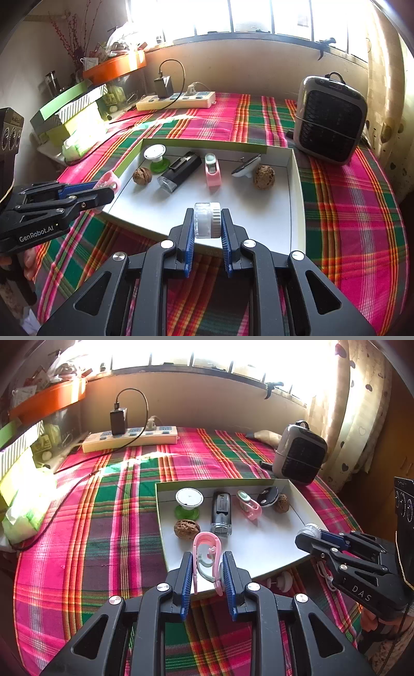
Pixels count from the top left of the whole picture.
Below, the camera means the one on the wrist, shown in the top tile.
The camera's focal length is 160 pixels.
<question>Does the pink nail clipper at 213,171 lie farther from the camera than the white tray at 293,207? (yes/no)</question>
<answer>yes</answer>
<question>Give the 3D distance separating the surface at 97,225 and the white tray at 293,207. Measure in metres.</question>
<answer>0.264 metres</answer>
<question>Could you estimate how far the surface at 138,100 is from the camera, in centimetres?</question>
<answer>57.4 centimetres</answer>
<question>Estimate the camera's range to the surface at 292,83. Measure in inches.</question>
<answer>16.7 inches</answer>
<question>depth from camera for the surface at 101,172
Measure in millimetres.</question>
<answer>267 millimetres</answer>
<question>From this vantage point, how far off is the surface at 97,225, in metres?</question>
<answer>0.184 metres</answer>
